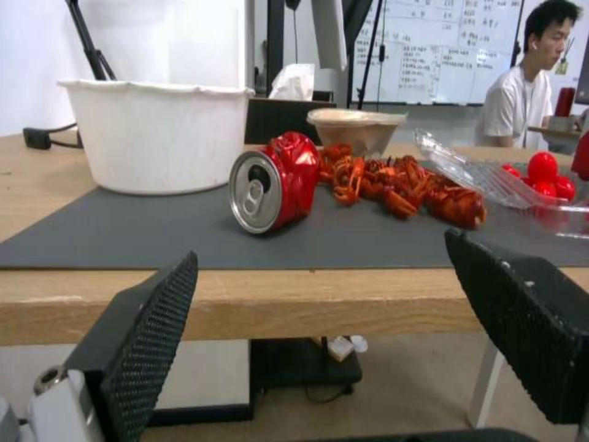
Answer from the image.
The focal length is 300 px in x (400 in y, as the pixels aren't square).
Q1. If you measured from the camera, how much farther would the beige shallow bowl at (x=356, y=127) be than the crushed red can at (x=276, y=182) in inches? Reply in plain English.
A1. By about 7.3 inches.

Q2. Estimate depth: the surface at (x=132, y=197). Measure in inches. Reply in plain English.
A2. Estimated at 12.9 inches.

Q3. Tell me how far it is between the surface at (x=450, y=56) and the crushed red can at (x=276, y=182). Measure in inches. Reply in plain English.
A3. ~109.8 inches

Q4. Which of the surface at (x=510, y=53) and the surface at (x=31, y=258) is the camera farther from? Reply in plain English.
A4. The surface at (x=510, y=53), I'd say.

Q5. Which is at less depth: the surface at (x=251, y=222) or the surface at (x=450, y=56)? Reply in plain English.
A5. It's the surface at (x=251, y=222).

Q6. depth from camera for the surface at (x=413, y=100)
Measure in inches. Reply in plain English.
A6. I'd say 100.6 inches.

